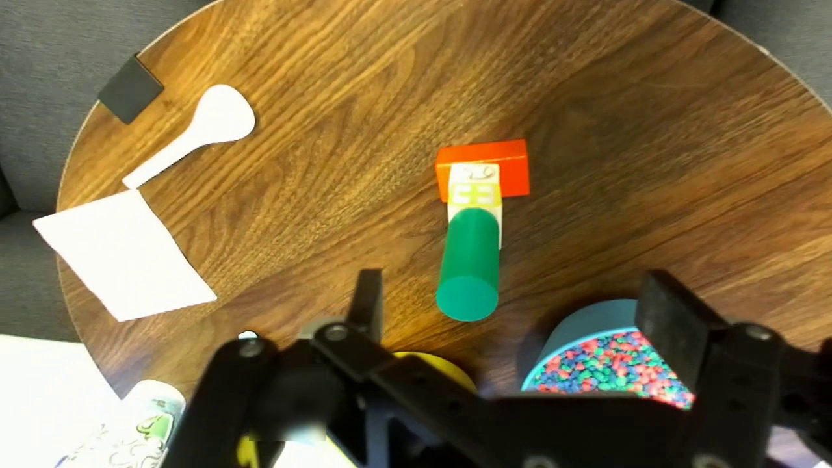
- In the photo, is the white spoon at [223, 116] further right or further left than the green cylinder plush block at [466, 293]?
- left
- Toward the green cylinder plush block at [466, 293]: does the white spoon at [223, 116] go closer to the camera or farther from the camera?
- closer
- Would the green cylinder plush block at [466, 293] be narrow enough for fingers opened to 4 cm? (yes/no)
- yes
